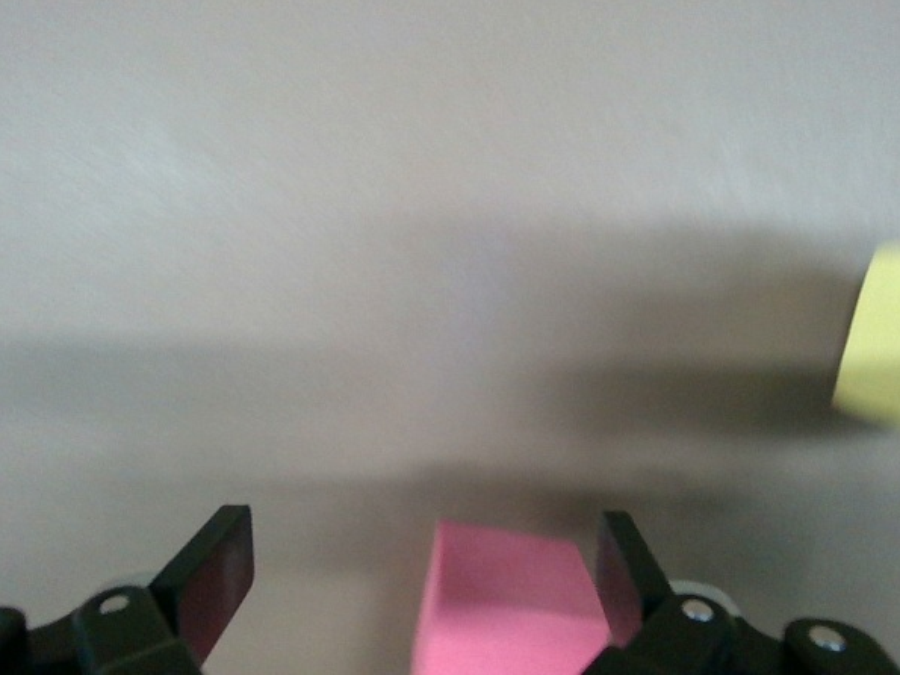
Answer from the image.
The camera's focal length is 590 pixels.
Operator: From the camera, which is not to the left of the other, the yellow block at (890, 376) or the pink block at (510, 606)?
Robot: the yellow block
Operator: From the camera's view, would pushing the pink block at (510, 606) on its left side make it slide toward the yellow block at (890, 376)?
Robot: yes
